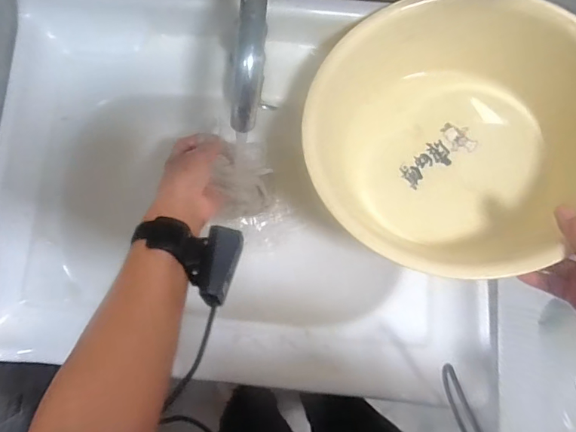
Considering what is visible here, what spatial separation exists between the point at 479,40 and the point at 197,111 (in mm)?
364

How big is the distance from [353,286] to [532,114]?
0.311 m

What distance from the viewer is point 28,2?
0.520m

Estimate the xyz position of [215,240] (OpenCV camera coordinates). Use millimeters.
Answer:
(-69, 22, 421)

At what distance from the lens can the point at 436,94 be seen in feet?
2.001

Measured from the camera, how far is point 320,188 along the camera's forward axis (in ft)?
1.682

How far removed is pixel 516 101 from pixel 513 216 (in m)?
0.137

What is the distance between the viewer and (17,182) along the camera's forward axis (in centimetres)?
53.1

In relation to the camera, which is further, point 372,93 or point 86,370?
point 372,93

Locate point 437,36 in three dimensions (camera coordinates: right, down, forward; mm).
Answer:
(174, -216, 576)

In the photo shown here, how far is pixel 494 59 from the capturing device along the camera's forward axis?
1.890 ft

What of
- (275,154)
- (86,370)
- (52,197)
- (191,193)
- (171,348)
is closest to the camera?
(86,370)

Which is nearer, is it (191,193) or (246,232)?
(191,193)

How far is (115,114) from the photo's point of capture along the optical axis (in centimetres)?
59.5

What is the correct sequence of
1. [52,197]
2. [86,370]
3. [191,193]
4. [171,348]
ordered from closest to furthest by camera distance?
[86,370], [171,348], [191,193], [52,197]

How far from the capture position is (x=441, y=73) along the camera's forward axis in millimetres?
606

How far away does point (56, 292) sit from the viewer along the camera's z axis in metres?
0.541

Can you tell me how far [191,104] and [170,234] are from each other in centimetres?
29.8

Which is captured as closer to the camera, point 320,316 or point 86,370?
point 86,370

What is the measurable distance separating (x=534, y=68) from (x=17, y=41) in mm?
611

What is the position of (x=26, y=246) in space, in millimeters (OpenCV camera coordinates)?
(-328, 39, 530)

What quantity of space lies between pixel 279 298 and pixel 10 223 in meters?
0.386

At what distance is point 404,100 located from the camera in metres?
0.611
